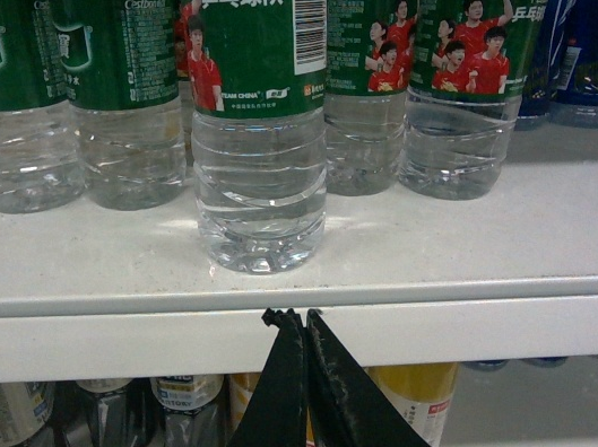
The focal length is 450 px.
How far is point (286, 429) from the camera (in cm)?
6.5
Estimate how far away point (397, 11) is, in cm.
22.4
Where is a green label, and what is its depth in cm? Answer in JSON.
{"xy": [253, 9], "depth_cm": 14.8}
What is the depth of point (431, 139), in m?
0.263
